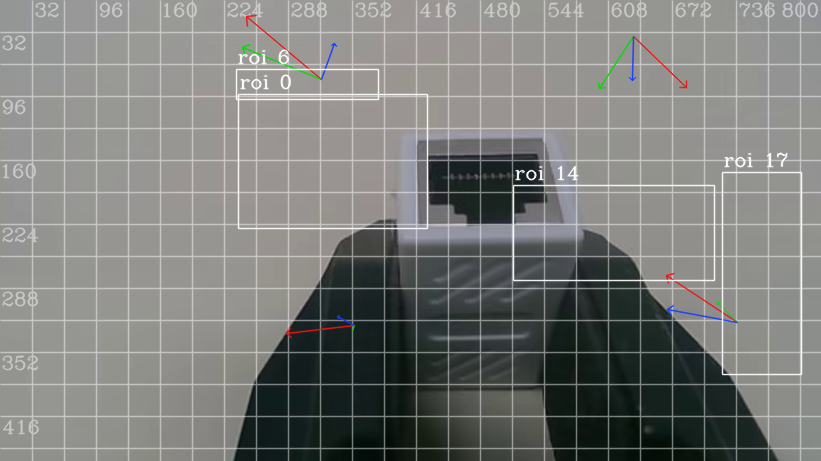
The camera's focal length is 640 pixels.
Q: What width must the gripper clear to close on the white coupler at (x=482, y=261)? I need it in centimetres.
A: 2.0
